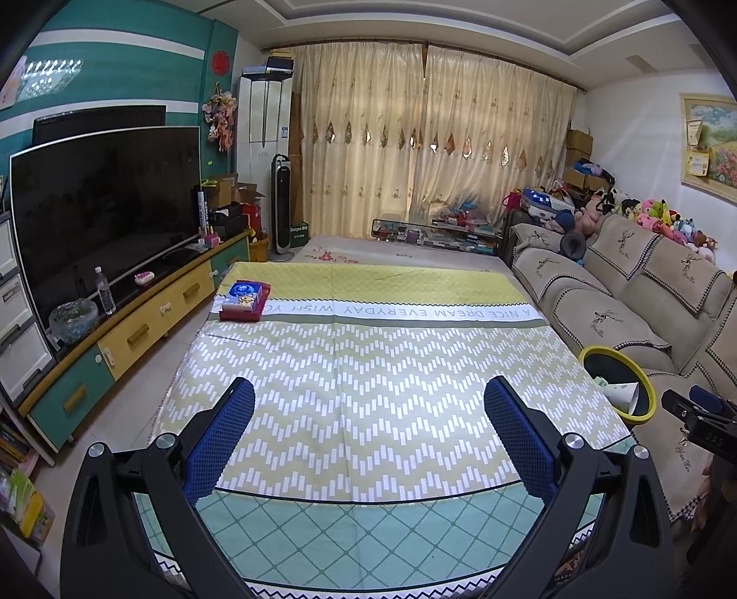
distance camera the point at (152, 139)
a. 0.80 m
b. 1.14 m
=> b.
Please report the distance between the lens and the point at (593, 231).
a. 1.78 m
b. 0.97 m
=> a.
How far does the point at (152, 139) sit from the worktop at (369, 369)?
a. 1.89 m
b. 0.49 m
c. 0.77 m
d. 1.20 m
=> a.
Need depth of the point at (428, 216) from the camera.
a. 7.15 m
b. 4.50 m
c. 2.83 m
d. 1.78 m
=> c.
